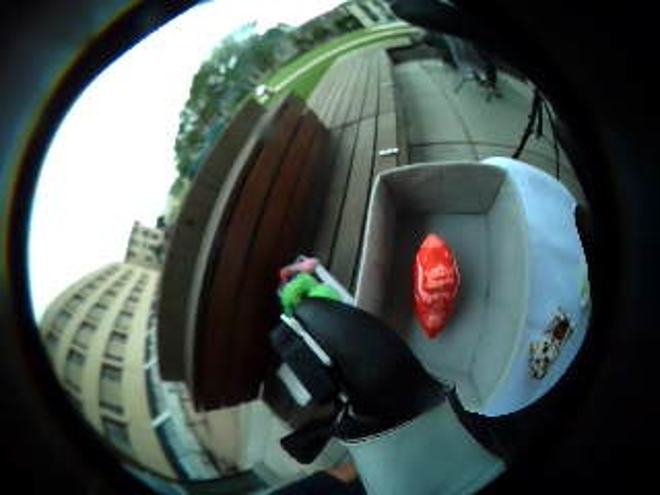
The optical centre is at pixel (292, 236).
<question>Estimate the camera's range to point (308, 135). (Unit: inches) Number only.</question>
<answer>40.8</answer>
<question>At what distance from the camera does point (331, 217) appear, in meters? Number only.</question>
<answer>0.900</answer>
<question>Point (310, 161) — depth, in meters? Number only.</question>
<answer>1.053</answer>
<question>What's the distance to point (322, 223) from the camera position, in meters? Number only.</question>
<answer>0.927</answer>
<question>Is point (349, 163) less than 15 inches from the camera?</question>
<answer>No.</answer>
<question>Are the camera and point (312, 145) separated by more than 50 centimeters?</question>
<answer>Yes.</answer>
